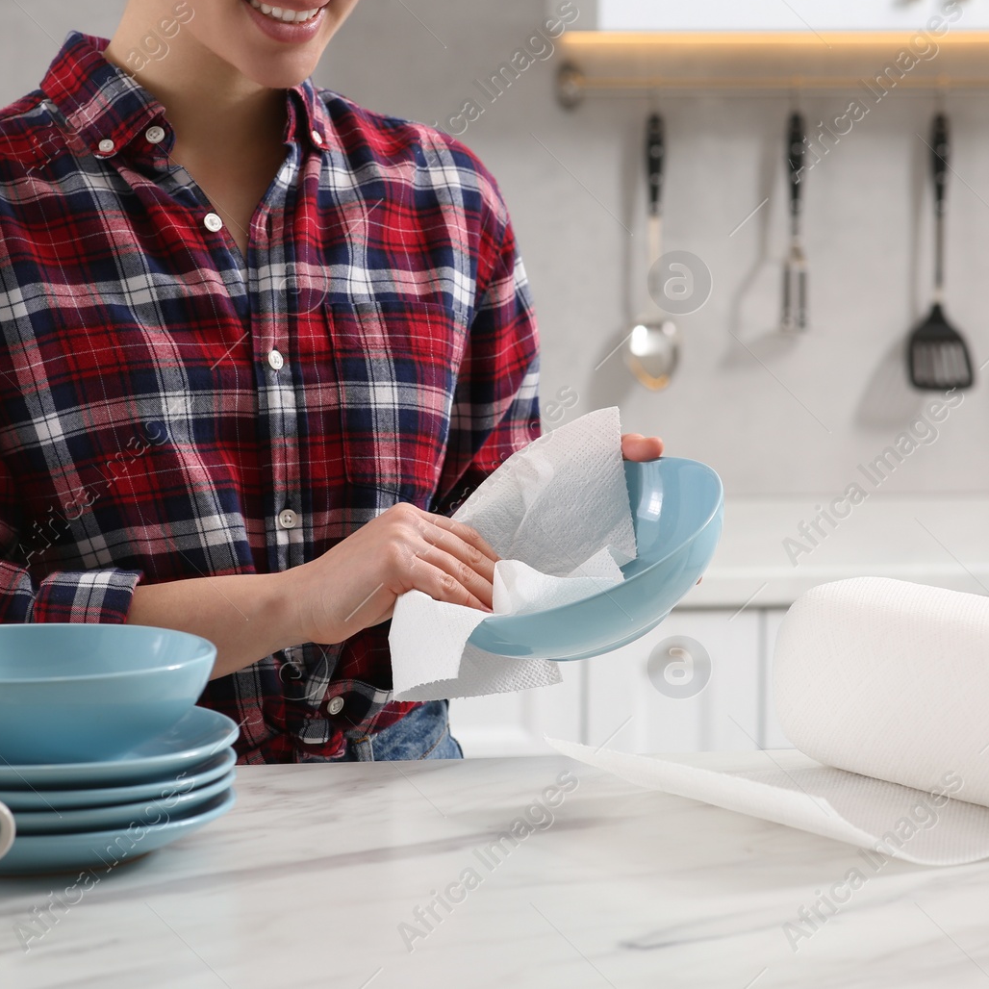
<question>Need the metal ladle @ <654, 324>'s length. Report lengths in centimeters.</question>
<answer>32.2</answer>
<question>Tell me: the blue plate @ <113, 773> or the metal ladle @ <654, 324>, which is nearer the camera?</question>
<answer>blue plate</answer>
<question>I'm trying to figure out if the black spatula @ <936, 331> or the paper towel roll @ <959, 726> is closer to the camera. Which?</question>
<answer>paper towel roll</answer>
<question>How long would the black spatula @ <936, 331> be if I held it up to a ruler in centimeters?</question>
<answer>32.9</answer>
